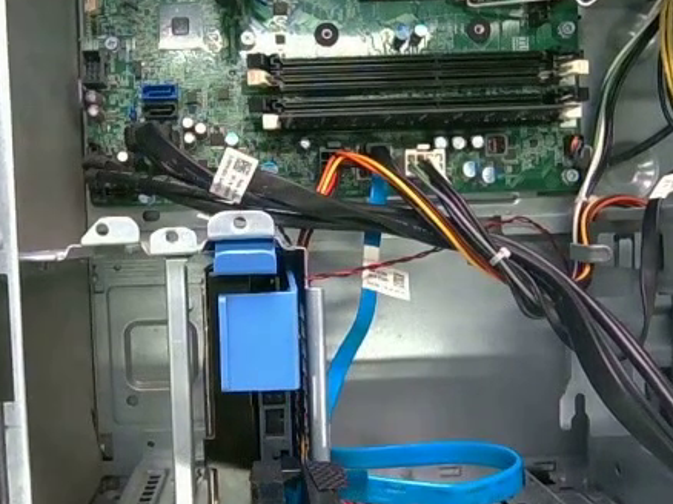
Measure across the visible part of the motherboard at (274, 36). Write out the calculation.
True span ≈ 24.6 cm
Endpoints: (82, 36), (578, 36)
Span in pixels = 578 − 82 = 496 px
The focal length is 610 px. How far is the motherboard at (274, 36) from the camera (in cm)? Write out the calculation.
Depth = focal length × true span / span in pixels = 610 × 24.6 / 496 = 30.3 cm
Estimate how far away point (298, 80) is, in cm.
29.4
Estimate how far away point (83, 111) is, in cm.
29.4
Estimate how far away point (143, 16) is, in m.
0.299
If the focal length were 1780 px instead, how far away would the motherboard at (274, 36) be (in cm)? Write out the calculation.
Depth = focal length × true span / span in pixels = 1780 × 24.6 / 496 = 88.3 cm
